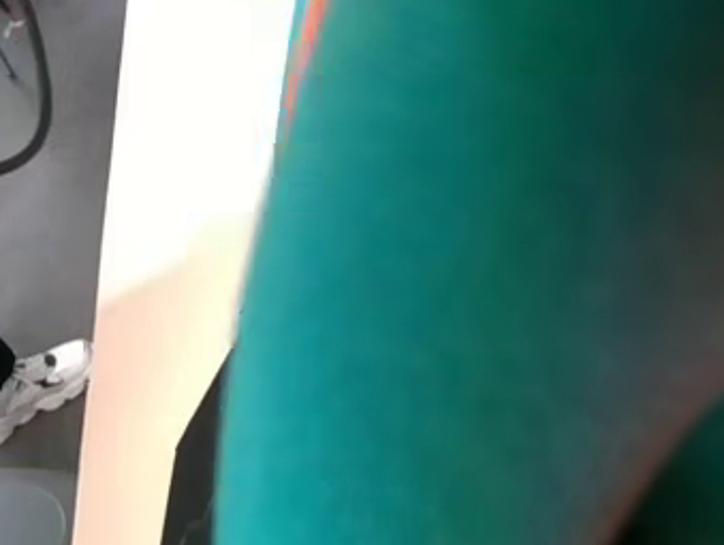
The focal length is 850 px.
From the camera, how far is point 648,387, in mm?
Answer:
60mm.
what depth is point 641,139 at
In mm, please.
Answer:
53mm.
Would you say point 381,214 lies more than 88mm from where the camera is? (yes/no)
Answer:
No.
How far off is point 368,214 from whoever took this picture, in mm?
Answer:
54mm.
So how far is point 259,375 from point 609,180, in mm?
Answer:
26mm.
